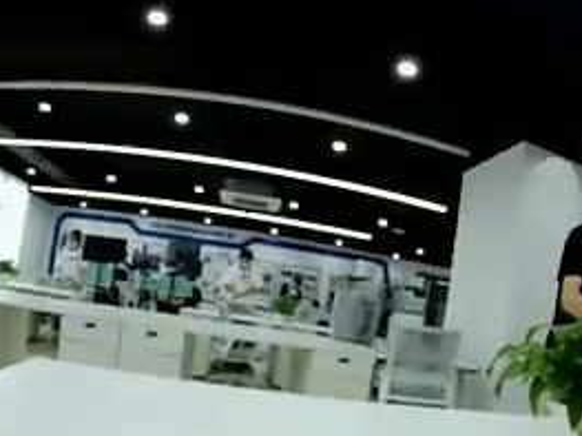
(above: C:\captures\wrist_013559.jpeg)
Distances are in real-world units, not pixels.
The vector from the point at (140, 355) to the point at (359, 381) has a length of 4 ft.
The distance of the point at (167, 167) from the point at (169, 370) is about 11 ft.
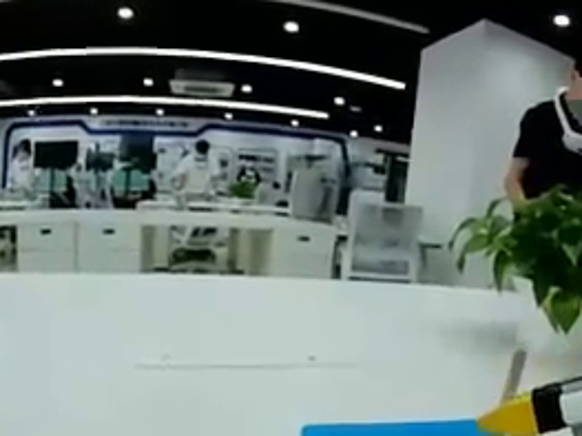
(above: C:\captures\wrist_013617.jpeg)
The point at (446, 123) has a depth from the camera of 11 ft.
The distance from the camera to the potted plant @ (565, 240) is 2 ft.
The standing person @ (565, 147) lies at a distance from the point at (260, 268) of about 7 ft.
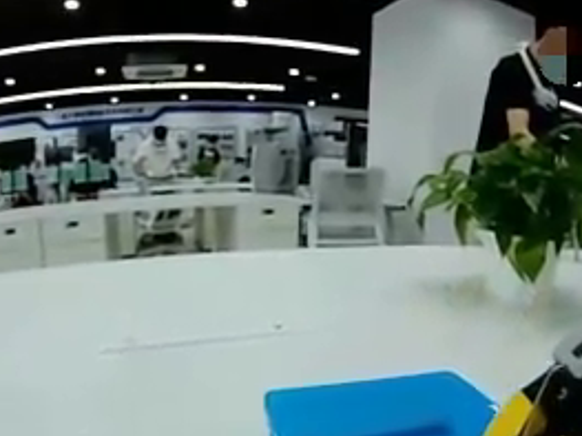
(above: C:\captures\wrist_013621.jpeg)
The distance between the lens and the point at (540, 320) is 2 ft.
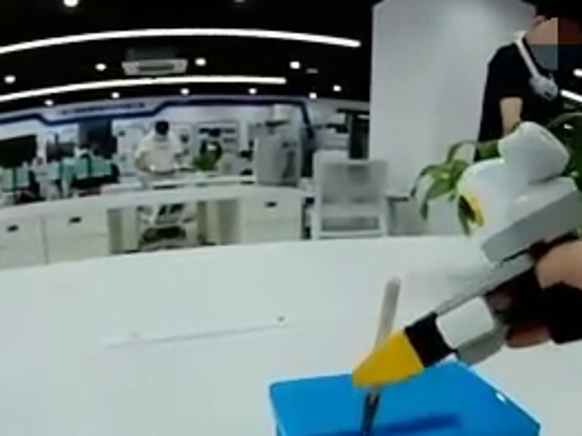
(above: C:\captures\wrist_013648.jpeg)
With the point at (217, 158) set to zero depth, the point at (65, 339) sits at -16 ft.
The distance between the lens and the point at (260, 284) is 3 ft.
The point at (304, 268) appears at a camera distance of 3 ft.
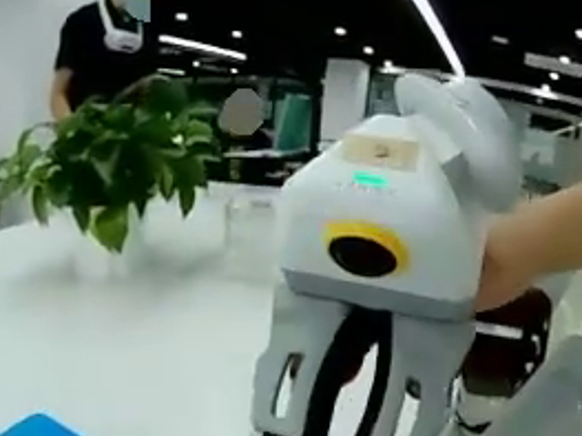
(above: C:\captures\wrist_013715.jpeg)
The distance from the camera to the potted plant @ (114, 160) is 2 ft.
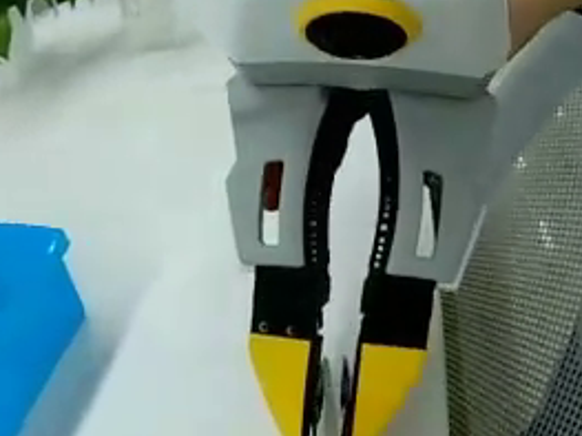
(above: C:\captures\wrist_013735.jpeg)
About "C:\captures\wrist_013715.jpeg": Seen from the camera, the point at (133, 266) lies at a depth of 3 ft.
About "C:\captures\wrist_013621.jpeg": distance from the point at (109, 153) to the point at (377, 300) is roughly 17 ft
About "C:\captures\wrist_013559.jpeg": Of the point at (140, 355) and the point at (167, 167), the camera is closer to the point at (140, 355).
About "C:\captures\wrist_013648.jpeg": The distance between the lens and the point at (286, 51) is 18 ft.
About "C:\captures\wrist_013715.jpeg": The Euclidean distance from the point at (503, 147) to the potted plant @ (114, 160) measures 2 ft.
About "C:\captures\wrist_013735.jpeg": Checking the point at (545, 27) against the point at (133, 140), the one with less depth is the point at (545, 27).
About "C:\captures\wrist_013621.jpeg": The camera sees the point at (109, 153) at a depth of 17 ft.
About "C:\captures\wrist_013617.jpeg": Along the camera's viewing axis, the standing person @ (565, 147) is 5 ft out.
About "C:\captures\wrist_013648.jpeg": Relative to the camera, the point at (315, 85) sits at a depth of 18 ft.
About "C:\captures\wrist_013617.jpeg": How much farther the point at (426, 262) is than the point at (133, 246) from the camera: 2 ft.
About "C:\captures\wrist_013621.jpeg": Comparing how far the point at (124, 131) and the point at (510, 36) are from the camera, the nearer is the point at (510, 36).
